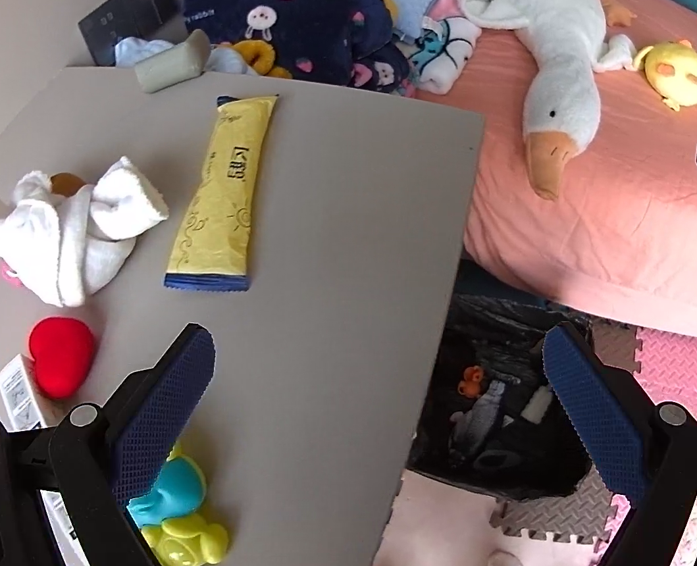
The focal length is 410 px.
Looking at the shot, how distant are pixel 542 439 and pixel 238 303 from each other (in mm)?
818

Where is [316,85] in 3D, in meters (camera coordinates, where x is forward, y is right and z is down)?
(0.290, -0.027, -0.153)

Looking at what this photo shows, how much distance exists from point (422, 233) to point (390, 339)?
64 mm

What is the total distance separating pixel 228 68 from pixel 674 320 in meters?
1.108

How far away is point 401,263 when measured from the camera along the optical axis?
0.712ft

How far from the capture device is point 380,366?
19.3 cm

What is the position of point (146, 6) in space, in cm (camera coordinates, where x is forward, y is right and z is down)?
(43.4, -30.7, -38.1)

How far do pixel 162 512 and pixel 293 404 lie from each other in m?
0.083

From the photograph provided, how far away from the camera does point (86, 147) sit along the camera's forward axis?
0.283 m

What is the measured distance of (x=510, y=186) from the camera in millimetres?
657

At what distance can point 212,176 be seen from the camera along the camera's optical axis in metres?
0.227

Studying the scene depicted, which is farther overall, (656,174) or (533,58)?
(533,58)

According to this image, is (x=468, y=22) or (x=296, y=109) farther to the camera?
(x=468, y=22)

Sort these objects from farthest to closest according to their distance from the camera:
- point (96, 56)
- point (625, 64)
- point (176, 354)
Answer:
point (625, 64) → point (96, 56) → point (176, 354)

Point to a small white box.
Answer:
(19, 391)

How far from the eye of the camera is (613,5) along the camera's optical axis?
790 mm

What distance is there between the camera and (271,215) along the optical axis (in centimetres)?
23.6

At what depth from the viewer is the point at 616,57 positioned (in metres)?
0.677
